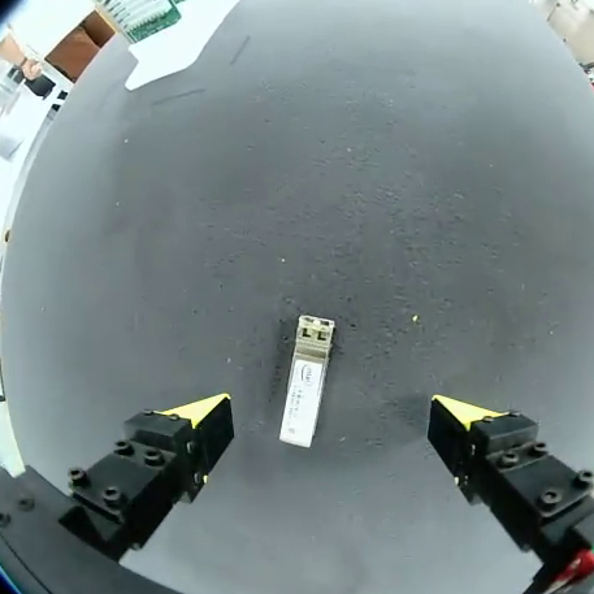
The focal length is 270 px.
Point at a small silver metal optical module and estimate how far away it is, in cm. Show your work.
Position in the image: (307, 399)
Endpoints: (288, 378), (324, 384)
Size in pixels = sqrt((324 - 288)^2 + (384 - 378)^2) = 36 px
Actual size ≈ 1.5 cm
Depth = focal length * actual size / size in pixels = 270 * 1.5 / 36 = 11.2 cm
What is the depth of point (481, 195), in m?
0.112
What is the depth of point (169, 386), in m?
0.116
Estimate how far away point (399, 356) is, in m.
0.110
